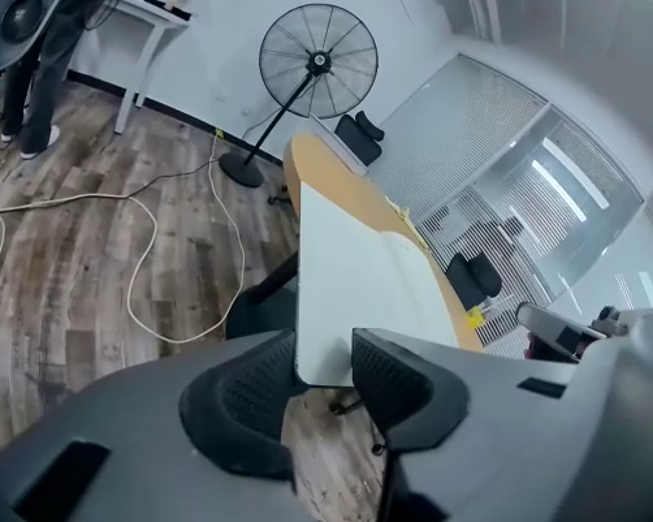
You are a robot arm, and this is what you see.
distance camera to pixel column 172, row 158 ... 37.1 in
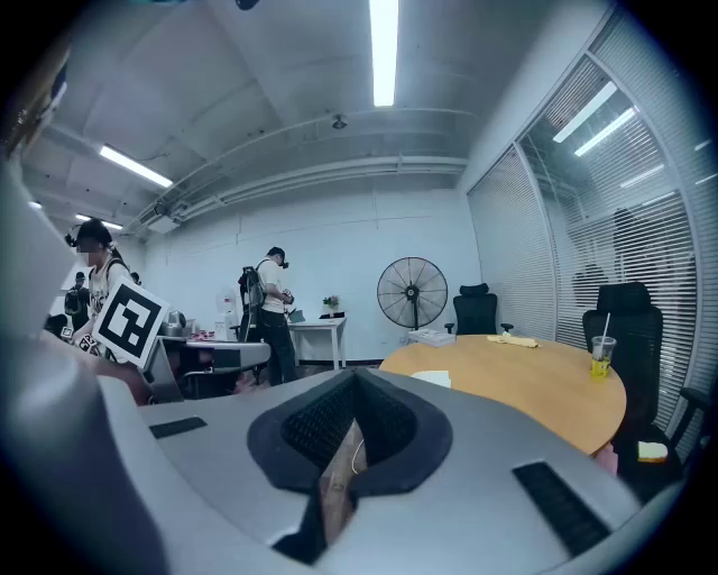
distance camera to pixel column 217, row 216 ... 107.8 in
